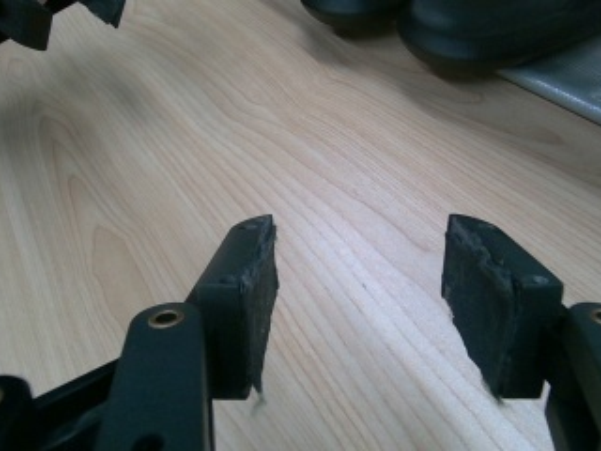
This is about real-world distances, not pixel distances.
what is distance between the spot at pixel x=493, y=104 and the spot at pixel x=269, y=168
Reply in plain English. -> 13.5 centimeters
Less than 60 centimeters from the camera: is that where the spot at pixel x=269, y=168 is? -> yes
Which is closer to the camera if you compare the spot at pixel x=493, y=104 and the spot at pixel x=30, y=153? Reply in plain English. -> Going with the spot at pixel x=493, y=104.
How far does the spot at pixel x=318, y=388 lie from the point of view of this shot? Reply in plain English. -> It's about 17.0 centimeters away.
